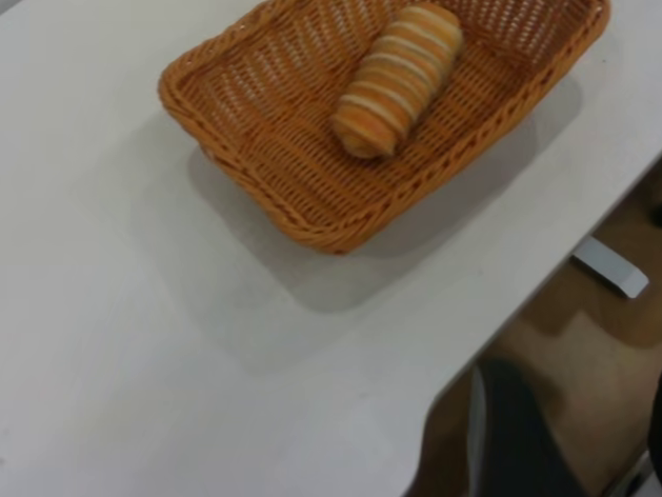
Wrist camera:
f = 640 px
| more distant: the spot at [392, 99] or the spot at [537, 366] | The spot at [537, 366]. |
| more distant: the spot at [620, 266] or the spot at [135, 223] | The spot at [620, 266]. |
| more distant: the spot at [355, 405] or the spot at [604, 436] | The spot at [604, 436]. |
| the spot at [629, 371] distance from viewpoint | 1.3m. |
